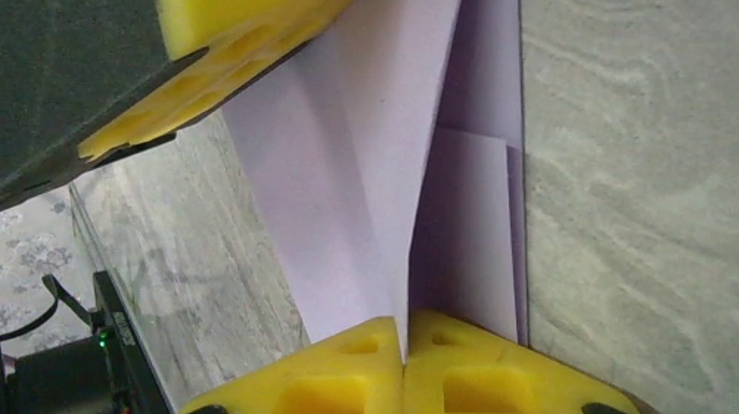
Question: What distance is the pale lilac paper plane at (332,130) from the robot's fingertips? Use cm.
Answer: about 4.3 centimetres

